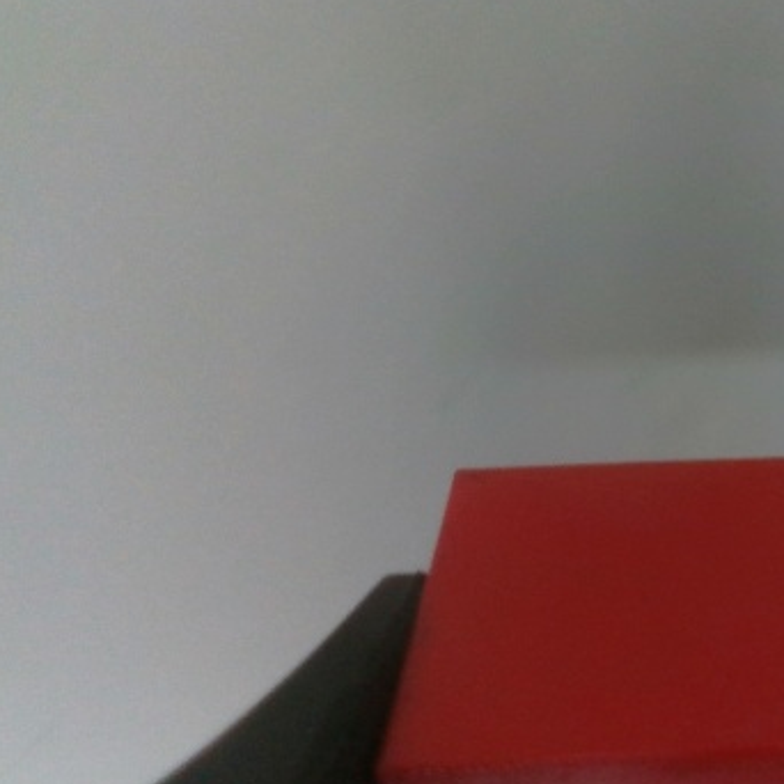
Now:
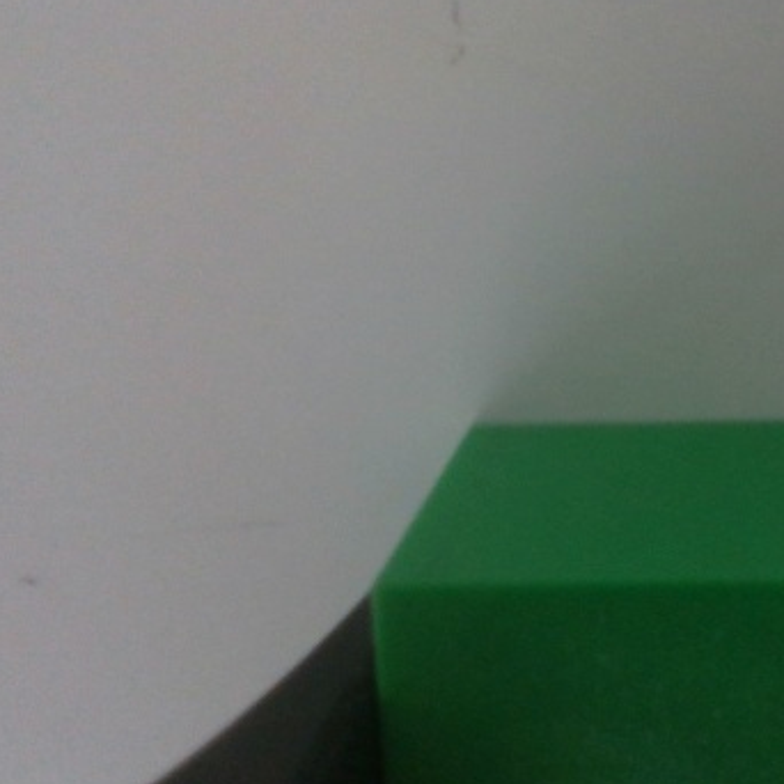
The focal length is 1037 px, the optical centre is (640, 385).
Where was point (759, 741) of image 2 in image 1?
out of view
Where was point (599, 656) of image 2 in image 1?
out of view
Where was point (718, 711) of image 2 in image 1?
out of view
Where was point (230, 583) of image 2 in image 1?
out of view
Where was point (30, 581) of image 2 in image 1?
out of view
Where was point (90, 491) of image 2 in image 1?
out of view
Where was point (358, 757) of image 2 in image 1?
on the gripper
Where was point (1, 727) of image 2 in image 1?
out of view
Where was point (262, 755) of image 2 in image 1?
on the gripper
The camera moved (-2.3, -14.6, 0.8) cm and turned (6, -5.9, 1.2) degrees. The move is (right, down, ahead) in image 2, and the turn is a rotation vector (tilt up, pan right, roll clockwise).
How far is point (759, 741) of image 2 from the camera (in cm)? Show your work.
Same point in image 1: out of view, so can't triangulate
Estimated depth ≈ 9.5 cm
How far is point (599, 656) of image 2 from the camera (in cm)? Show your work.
Same point in image 1: out of view, so can't triangulate
Estimated depth ≈ 9.4 cm
